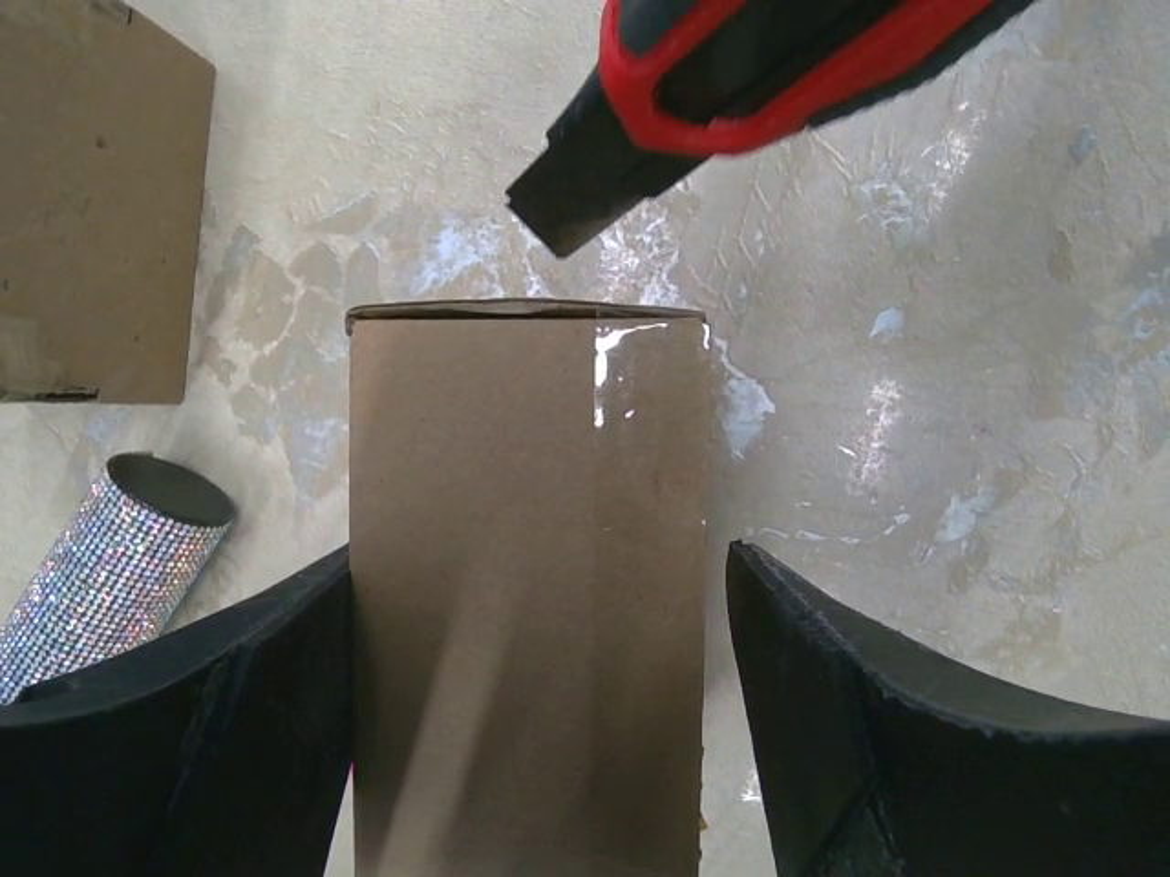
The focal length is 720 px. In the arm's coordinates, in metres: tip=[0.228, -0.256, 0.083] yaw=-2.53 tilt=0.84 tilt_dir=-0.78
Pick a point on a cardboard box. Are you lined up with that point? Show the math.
Cardboard box: at (531, 437)
Where the gripper would land if lowered straight down: (557, 561)
Offset right in the picture ≈ 0.004 m
Offset up in the picture ≈ 0.027 m
Picture right, in the arm's axes = (cos(yaw), sin(yaw)) = (cos(-2.53), sin(-2.53)) = (-0.819, -0.574)
Picture up, in the arm's axes = (-sin(yaw), cos(yaw)) = (0.574, -0.819)
Move = offset right × picture right + offset up × picture up = 0.004 × (-0.819, -0.574) + 0.027 × (0.574, -0.819) = (0.012, -0.024) m
New position = tip + move = (0.228, -0.256) + (0.012, -0.024) = (0.240, -0.280) m
Distance to move = √(0.012² + (-0.024)²) = 0.027 m
Lined up (within 0.02 m)? 0.027 ≥ 0.02, so no
